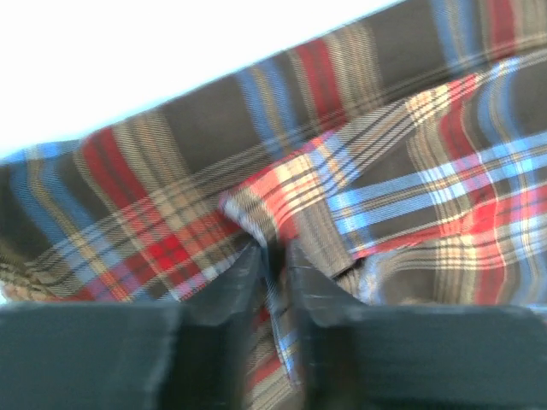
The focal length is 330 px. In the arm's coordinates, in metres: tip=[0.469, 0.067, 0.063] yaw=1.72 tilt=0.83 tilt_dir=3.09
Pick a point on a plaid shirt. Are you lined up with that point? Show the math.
Plaid shirt: pixel (382, 143)
Going straight down, the gripper lands at: (276, 245)
Error right in the image: about 0.054 m
Error up in the image: about 0.048 m
Image right, in the arm's axes = (cos(yaw), sin(yaw)) = (cos(1.72), sin(1.72)) = (-0.149, 0.989)
Image up, in the arm's axes = (-sin(yaw), cos(yaw)) = (-0.989, -0.149)
Move = error right * image right + error up * image up = 0.054 * (-0.149, 0.989) + 0.048 * (-0.989, -0.149) = (-0.056, 0.046) m
Target = tip + move = (0.469, 0.067) + (-0.056, 0.046) = (0.413, 0.113) m
Length of the move = sqrt((-0.056)^2 + 0.046^2) = 0.072 m
Lined up (within 0.02 m)? 0.072 >= 0.02, so no
